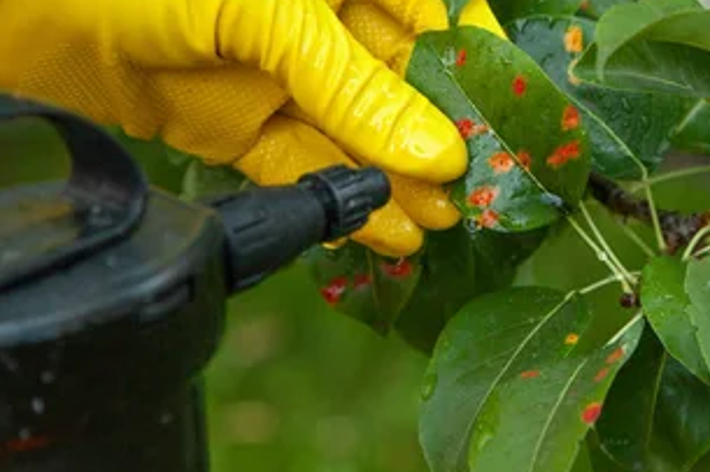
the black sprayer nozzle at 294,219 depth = 748 mm
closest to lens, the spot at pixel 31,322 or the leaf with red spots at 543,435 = The spot at pixel 31,322
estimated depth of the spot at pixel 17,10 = 878 mm
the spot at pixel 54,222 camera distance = 712 mm
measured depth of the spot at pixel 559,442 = 775 mm
